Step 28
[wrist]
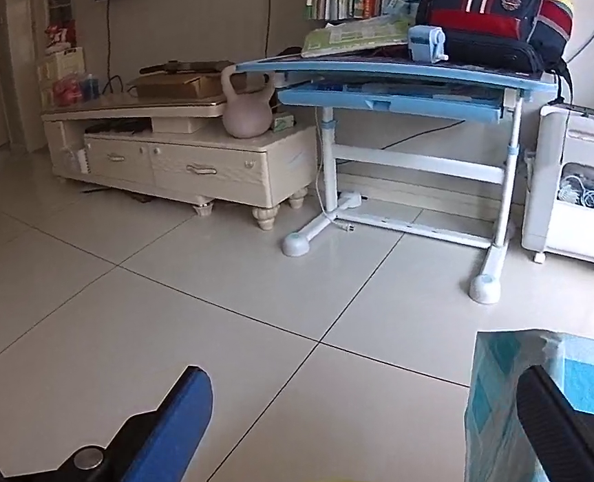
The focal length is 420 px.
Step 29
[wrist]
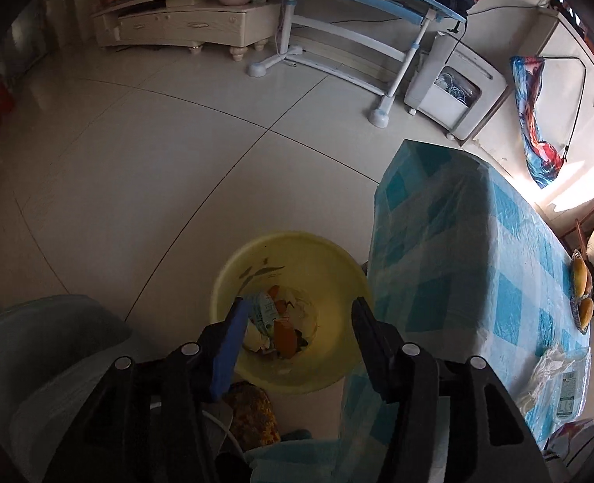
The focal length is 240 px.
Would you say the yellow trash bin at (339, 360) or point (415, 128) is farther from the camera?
Point (415, 128)

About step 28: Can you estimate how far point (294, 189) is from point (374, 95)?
0.592 meters

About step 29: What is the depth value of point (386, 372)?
0.069 meters

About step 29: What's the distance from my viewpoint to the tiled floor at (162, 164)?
0.641 meters

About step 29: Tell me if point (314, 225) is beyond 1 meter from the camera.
No

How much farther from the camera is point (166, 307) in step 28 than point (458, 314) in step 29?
0.991 meters

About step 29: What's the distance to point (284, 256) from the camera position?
0.394 meters

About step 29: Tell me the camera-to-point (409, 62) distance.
0.743 meters

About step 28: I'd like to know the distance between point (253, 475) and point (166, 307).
0.597 meters

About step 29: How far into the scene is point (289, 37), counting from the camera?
1.038 meters

